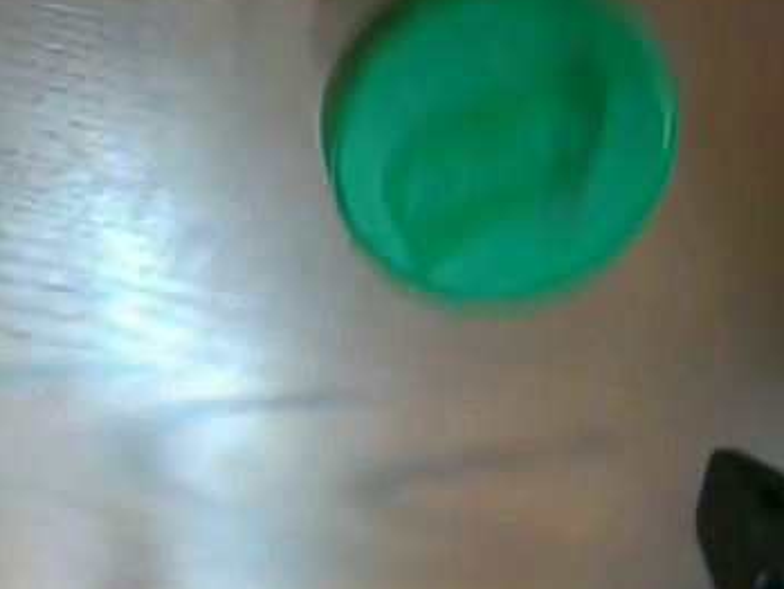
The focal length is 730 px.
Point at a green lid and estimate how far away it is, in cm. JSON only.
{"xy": [502, 95], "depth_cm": 13.1}
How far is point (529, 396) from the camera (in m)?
0.27
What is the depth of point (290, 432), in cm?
27.4
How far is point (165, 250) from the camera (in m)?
0.24
